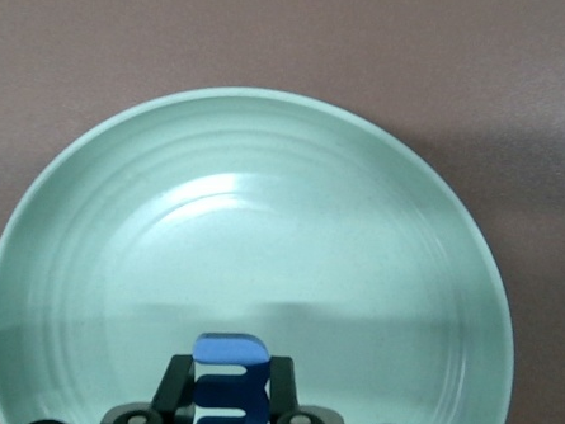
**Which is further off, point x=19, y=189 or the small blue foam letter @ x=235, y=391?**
point x=19, y=189

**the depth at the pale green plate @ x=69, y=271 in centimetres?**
20.1

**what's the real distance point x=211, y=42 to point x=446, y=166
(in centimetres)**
10.6

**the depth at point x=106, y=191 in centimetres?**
19.5

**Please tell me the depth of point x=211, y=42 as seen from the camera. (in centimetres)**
19.6

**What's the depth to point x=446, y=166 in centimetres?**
19.6

